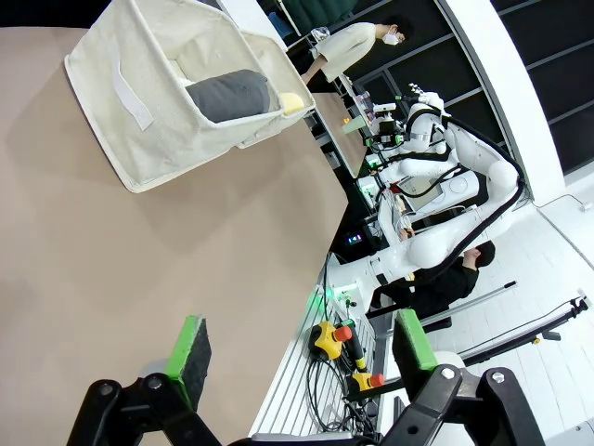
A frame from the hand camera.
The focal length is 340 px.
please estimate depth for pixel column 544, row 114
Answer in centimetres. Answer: ~317 cm
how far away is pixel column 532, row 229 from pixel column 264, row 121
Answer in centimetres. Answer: ~384 cm
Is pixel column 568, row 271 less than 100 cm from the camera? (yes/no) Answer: No
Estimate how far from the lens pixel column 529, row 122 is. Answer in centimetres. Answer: ~330 cm
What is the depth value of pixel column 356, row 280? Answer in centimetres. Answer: ~106 cm
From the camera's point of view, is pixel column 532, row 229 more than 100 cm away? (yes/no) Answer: Yes
